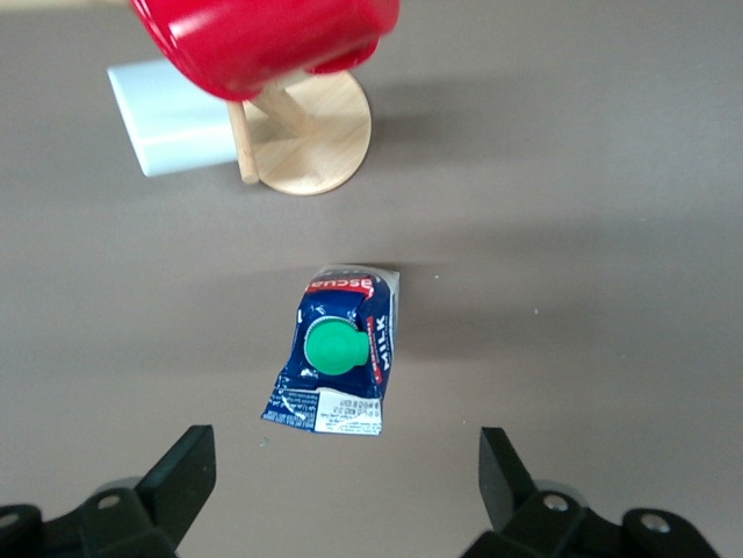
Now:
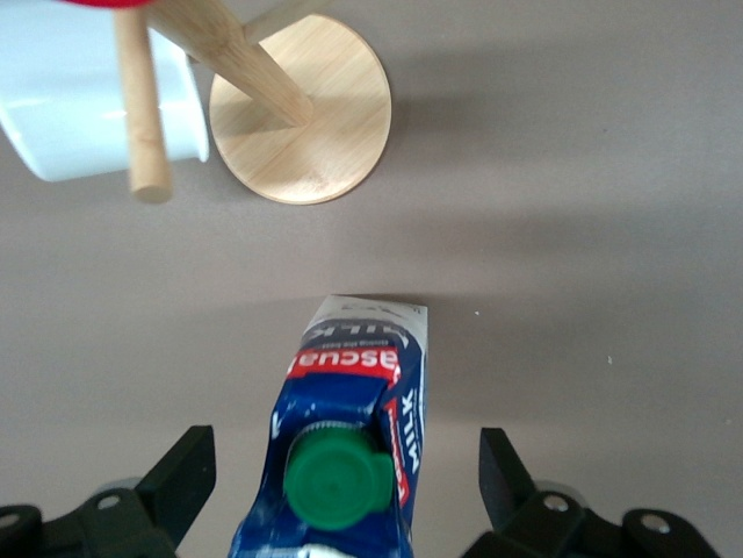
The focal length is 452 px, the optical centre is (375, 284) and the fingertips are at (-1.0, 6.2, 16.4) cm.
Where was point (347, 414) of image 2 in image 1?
[340, 313]
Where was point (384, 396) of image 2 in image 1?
[364, 306]
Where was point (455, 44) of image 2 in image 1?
[418, 77]
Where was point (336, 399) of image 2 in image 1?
[334, 304]
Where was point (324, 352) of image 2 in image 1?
[326, 281]
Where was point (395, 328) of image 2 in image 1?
[372, 274]
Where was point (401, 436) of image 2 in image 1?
[376, 343]
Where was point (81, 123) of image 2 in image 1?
[178, 139]
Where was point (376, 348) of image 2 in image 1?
[359, 277]
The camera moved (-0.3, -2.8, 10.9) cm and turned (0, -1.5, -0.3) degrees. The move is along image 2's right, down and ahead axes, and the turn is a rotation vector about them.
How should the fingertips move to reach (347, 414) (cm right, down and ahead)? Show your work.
In image 1: (340, 313)
Lens distortion: small
Corrected for the turn = (340, 313) rotated by (0, 1.5, 0.3) degrees = (352, 313)
Parallax in y = 313 - 414 = -101 px
Pixels from centre = 313 - 284 = 29 px
Depth = (focal length * move down - pixels from centre * move ahead) / parallax = (452 * (-2.8) - 29 * 10.9) / (-101) = (-1265.6 - 316.1) / (-101) = -1581.7 / (-101) = 15.7 cm
Right of the camera = (x - centre x) * depth / focal length = (347 - 375) * 15.7 / 452 = -1.0 cm
Down from the camera = (y - centre y) * depth / focal length = (414 - 284) * 15.7 / 452 = 4.5 cm
From the fingertips = (right, down, depth) - fingertips = (-1.0, 4.5, 15.7) - (-1.0, 6.2, 16.4) = (0.0, -1.7, -0.7) cm
Would the fingertips close on that exact spot? maybe
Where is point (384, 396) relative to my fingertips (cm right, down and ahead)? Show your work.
In image 1: (364, 306)
Lens distortion: small
Corrected for the turn = (364, 306) rotated by (0, 1.5, 0.3) degrees = (376, 306)
Parallax in y = 306 - 396 = -90 px
Pixels from centre = 306 - 284 = 22 px
Depth = (focal length * move down - pixels from centre * move ahead) / parallax = (452 * (-2.8) - 22 * 10.9) / (-90) = (-1265.6 - 239.8) / (-90) = -1505.4 / (-90) = 16.7 cm
Right of the camera = (x - centre x) * depth / focal length = (384 - 375) * 16.7 / 452 = 0.3 cm
Down from the camera = (y - centre y) * depth / focal length = (396 - 284) * 16.7 / 452 = 4.1 cm
From the fingertips = (right, down, depth) - fingertips = (0.3, 4.1, 16.7) - (-1.0, 6.2, 16.4) = (1.3, -2.1, 0.3) cm
Would the fingertips close on that exact spot? no
